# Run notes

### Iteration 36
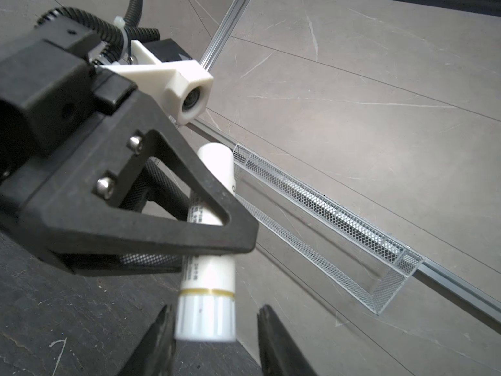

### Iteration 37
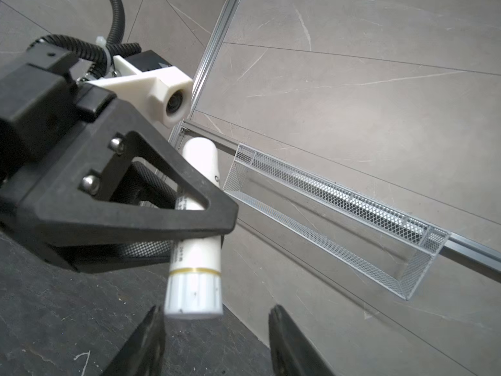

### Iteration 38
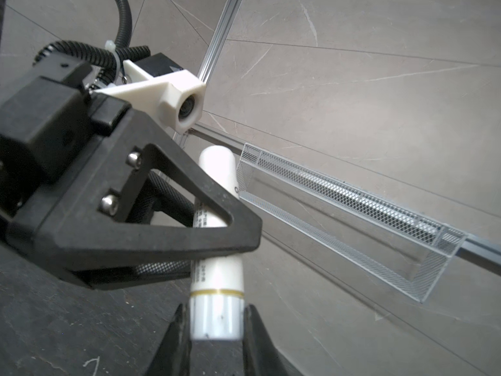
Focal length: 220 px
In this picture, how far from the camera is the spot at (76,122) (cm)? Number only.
7.3
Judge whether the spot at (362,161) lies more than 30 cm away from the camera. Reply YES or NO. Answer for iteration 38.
YES.
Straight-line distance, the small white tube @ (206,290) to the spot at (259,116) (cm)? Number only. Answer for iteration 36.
68.2
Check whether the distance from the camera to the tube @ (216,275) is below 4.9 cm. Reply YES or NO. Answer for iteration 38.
NO.
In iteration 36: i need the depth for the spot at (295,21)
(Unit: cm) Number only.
74.4
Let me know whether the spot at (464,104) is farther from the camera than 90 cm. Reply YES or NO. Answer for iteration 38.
NO.
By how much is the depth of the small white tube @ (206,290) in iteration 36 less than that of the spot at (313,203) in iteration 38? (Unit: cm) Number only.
53.3
